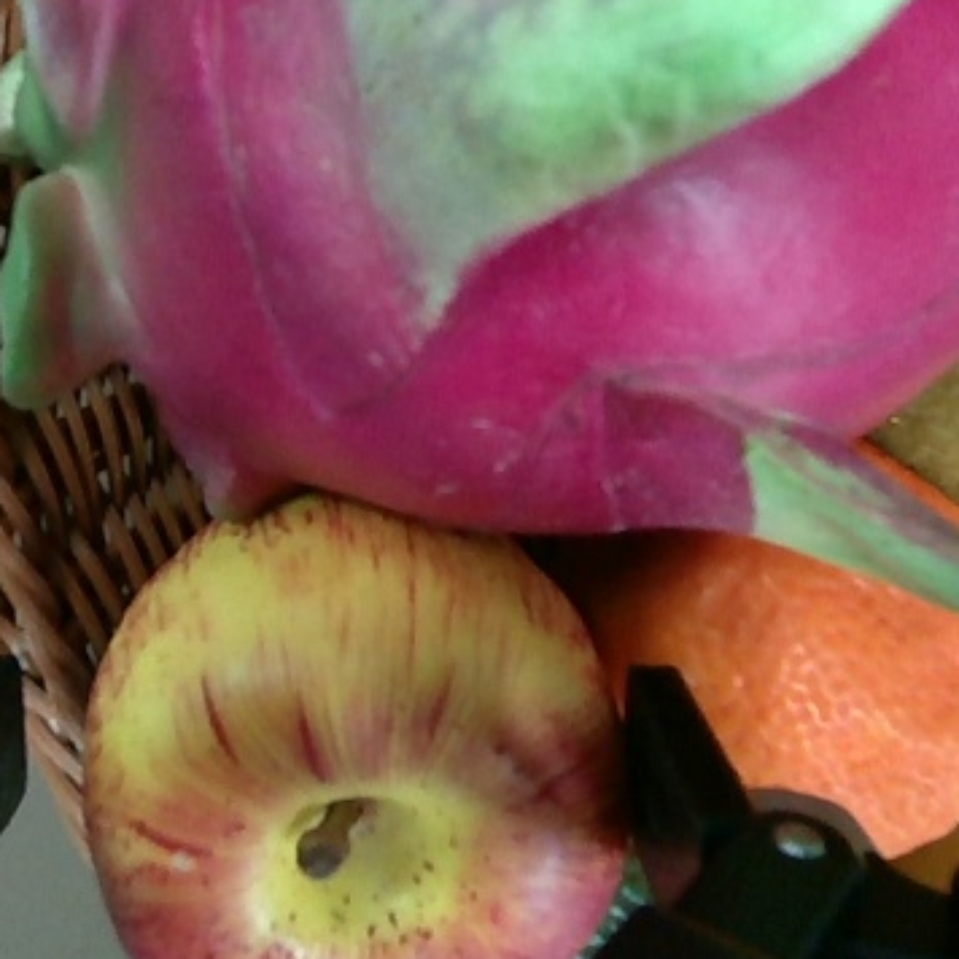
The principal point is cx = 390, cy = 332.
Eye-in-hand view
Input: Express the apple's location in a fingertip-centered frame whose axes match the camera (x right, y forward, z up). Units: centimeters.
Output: [0.6, -4.7, 1.4]
